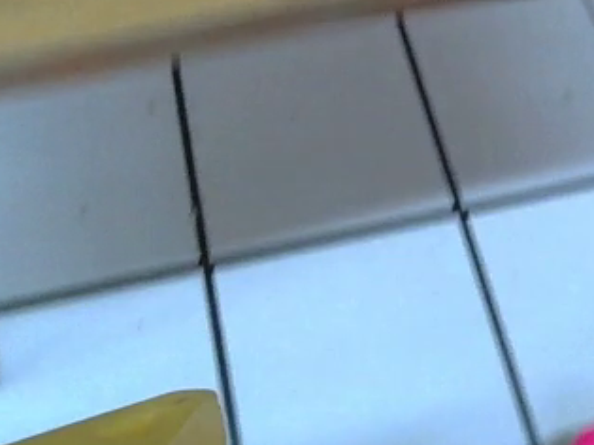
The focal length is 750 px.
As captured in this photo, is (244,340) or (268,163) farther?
(268,163)

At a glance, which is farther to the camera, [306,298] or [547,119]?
[547,119]

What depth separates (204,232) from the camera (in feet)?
0.961

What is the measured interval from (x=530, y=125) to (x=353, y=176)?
0.080m

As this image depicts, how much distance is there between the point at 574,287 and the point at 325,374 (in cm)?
10.0

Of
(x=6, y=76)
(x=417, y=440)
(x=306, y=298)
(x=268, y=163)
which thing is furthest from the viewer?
(x=268, y=163)

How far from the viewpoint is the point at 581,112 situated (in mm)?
307

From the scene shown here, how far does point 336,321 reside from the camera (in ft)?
0.912

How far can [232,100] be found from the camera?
0.314 m

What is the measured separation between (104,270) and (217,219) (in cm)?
4.4

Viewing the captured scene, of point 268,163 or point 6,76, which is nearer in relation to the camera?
point 6,76

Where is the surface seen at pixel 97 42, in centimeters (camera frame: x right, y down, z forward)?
(-3.4, -3.1, 13.4)

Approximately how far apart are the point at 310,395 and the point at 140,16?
0.553ft

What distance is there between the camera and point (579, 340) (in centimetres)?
27.1

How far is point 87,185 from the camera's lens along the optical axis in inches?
11.88

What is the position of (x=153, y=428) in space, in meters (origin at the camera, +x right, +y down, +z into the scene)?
(-0.015, 0.022, 0.085)

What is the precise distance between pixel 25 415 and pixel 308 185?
12.6 centimetres

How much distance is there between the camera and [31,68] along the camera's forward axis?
5.35 inches

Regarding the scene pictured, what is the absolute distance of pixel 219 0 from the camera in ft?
0.446

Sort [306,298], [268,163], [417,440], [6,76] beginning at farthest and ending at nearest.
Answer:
[268,163], [306,298], [417,440], [6,76]

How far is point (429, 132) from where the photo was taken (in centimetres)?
30.6

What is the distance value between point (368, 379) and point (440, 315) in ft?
0.116

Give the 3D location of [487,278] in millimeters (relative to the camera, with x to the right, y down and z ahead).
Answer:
(73, 21, 282)
